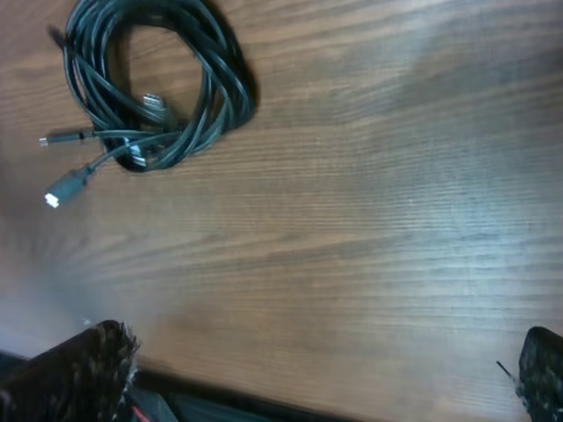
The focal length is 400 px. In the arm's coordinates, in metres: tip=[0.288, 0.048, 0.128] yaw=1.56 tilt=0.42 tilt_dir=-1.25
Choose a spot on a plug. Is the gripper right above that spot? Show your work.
Plug: at (76, 178)
Going straight down, the gripper lands at: (435, 138)
Error right in the image ~ -0.296 m
Error up in the image ~ -0.087 m
Image right, in the arm's axes = (cos(yaw), sin(yaw)) = (cos(1.56), sin(1.56)) = (0.011, 1.000)
Image up, in the arm's axes = (-sin(yaw), cos(yaw)) = (-1.000, 0.011)
Move = error right * image right + error up * image up = -0.296 * (0.011, 1.000) + (-0.087) * (-1.000, 0.011) = (0.084, -0.297) m
Goal = tip + move = (0.288, 0.048) + (0.084, -0.297) = (0.372, -0.249) m
Length of the move = sqrt(0.084**2 + (-0.297)**2) = 0.309 m
Lined up (within 0.02 m)? 0.309 >= 0.02, so no
